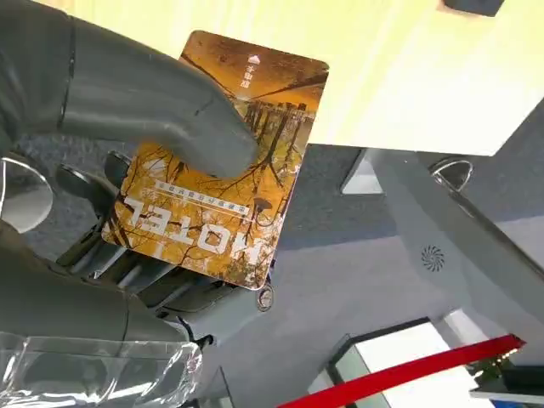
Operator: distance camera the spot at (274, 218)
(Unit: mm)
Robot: 116
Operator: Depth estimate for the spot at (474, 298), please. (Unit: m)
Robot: 1.199
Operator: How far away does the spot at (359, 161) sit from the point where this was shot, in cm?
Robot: 158.7
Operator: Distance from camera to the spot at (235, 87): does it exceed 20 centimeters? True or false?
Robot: False.
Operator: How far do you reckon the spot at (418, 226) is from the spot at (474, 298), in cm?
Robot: 30.2
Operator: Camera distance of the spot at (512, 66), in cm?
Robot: 39.0
